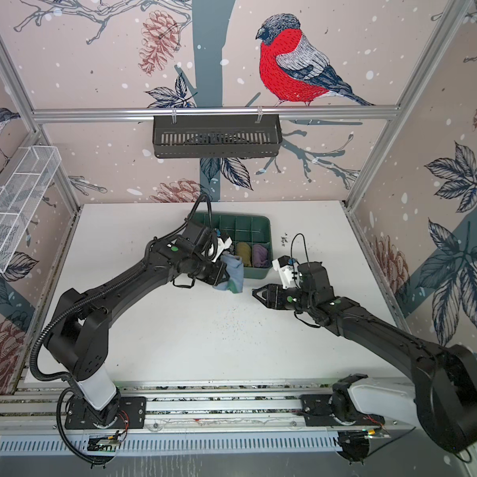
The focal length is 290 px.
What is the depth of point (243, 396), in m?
0.777
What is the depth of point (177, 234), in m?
0.678
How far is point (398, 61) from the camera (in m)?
0.842
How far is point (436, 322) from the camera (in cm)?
81.6
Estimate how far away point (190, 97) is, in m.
0.942
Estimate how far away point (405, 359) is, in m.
0.470
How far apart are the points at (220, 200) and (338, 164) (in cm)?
48.7
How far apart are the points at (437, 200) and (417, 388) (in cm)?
57.1
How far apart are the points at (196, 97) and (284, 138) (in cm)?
35.0
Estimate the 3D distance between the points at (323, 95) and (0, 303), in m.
1.160
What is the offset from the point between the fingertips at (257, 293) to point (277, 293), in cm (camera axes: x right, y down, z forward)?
3.2, -2.2, -10.2
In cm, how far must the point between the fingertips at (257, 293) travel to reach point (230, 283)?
11.0
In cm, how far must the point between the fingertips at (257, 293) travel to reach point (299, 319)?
14.7
